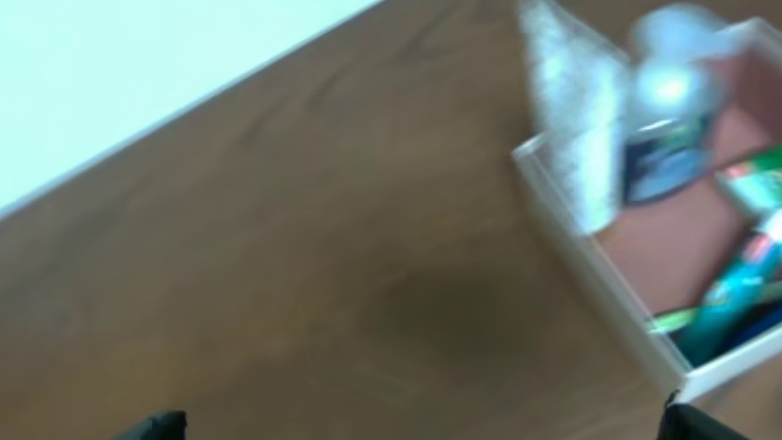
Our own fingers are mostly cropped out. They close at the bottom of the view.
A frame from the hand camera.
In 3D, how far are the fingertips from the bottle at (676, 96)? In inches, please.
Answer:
About 13.1 in
